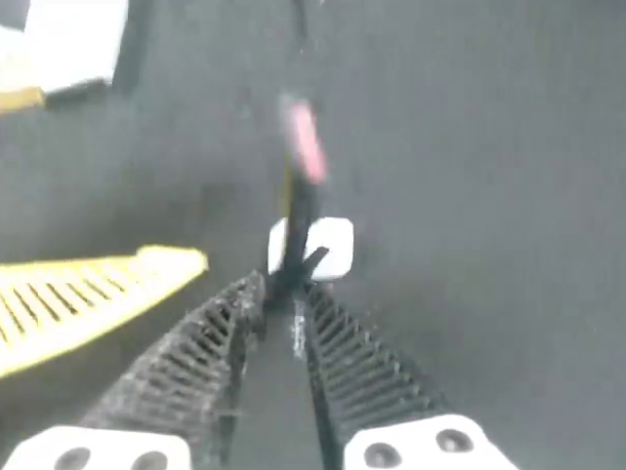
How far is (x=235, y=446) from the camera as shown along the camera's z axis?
229 millimetres

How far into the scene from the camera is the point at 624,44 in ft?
0.853

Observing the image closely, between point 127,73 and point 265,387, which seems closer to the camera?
point 127,73

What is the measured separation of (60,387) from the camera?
0.210 metres

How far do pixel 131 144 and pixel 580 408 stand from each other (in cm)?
28.2

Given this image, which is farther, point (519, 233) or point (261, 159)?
point (519, 233)

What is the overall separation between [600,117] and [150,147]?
24.0cm

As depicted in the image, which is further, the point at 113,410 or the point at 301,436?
the point at 301,436

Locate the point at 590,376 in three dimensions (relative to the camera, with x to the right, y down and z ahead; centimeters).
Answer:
(16.0, 8.1, 27.1)

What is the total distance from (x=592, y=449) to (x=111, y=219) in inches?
11.63

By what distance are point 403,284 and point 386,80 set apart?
103 millimetres

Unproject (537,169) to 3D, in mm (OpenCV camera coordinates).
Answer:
(121, -35, 253)

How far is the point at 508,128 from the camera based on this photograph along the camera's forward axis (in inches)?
9.75

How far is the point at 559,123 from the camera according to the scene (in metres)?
0.254

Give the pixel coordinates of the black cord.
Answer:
[297,224]

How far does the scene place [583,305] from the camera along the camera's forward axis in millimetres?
266

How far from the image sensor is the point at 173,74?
20.9cm

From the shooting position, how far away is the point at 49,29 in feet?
0.631
